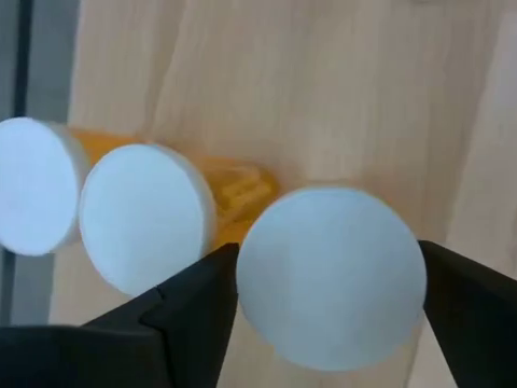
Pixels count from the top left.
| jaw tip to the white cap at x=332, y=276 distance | 3.0 cm |
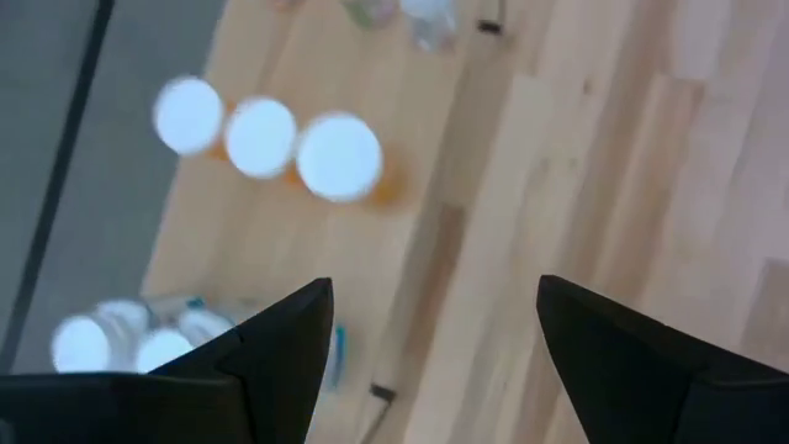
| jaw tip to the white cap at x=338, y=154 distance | 12.4 cm |
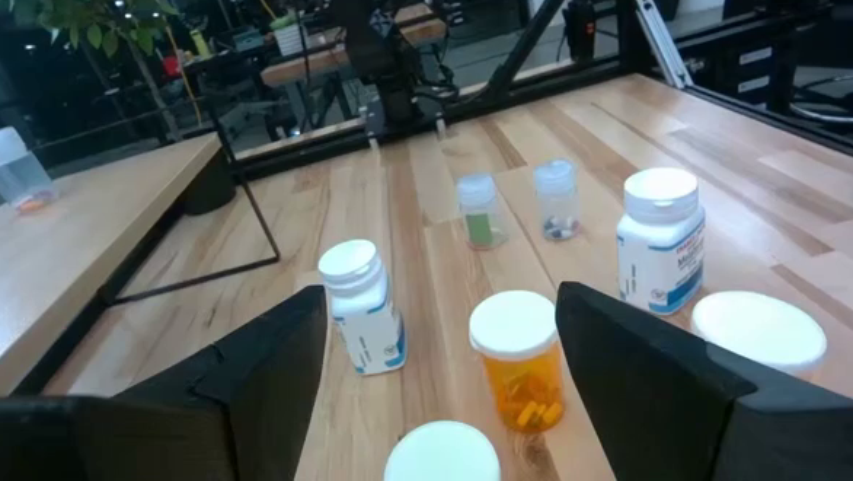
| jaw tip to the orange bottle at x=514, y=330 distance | 13.2 cm |
